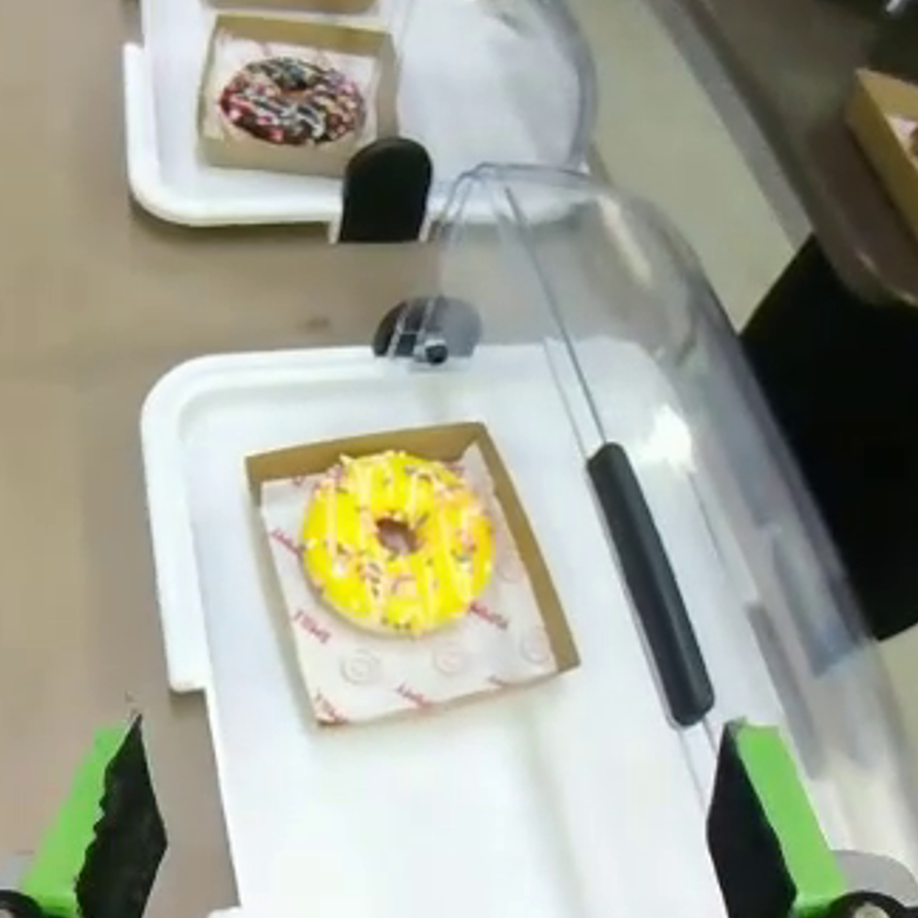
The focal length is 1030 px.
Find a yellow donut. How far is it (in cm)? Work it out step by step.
Pixel: (395, 525)
Edge pixels: (304, 542), (491, 542)
Apparent span = 491 − 304 = 187 px
Physical span ≈ 9.1 cm
Depth = focal length × physical span / apparent span = 1030 × 9.1 / 187 = 50.1 cm
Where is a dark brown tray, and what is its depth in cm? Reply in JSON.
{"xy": [791, 32], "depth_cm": 58.5}
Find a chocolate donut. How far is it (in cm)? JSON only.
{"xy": [281, 100], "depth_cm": 63.0}
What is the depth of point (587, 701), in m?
0.489
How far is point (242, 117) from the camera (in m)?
0.624
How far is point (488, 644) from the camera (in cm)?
49.2
